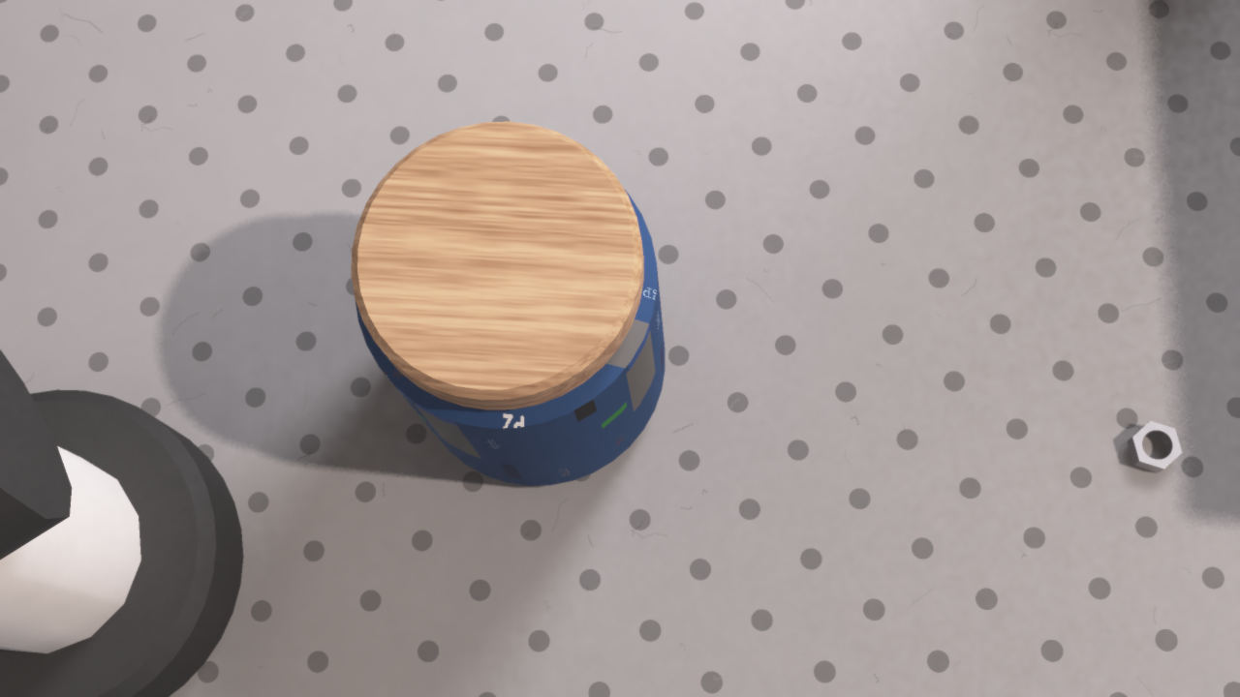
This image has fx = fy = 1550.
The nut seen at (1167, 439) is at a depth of 18.1 inches.
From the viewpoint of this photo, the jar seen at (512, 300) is 14.6 inches away.
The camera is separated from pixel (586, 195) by 14.9 inches.
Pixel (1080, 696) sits 17.6 inches from the camera.
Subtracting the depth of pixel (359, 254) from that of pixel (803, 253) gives 4.3 inches.
